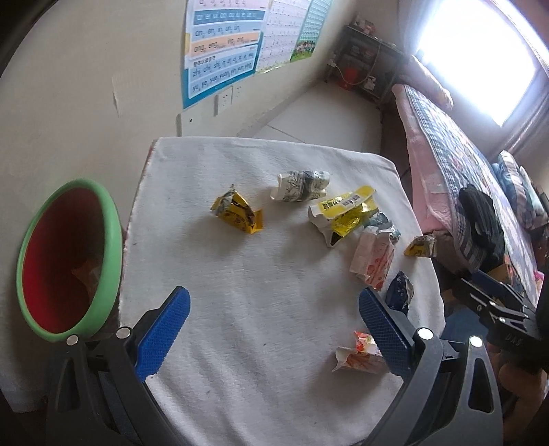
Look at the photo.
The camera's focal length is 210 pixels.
**Which of these is closer to the viewer: the spot at column 236, row 297 or the spot at column 247, row 62?
A) the spot at column 236, row 297
B) the spot at column 247, row 62**
A)

**Using depth, how far is the spot at column 236, row 297 from the spot at column 335, row 360?
A) 0.048 metres
B) 0.027 metres
C) 0.085 metres
D) 0.152 metres**
D)

**Find the distance between the spot at column 417, row 85 and the camera.
A) 0.586 metres
B) 1.254 metres**
B)

**Say how far the spot at column 376, row 177 is from the spot at column 417, row 85.
A) 4.929 metres
B) 1.122 metres
C) 1.837 metres
D) 3.009 metres**
C)

